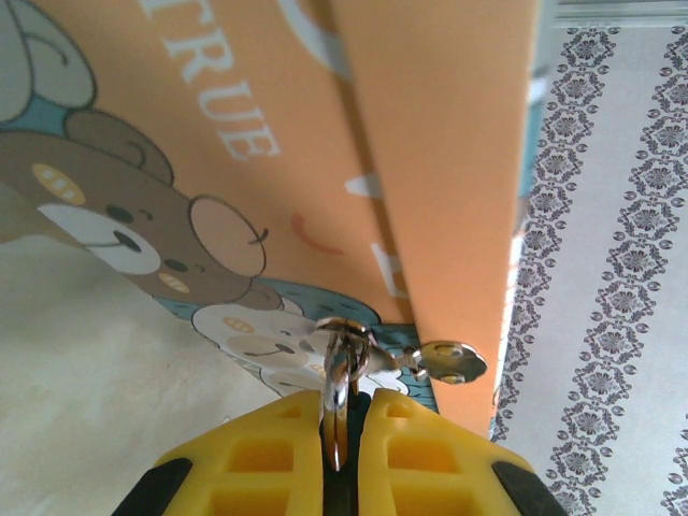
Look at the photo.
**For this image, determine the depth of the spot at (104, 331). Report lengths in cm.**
12.3 cm

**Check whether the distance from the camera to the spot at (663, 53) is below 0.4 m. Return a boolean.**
false

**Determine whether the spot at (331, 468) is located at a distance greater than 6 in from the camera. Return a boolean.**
false

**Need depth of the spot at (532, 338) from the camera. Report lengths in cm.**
63.4 cm

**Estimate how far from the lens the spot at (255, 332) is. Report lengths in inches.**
4.3 in

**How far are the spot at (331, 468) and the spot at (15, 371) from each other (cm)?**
8.6 cm

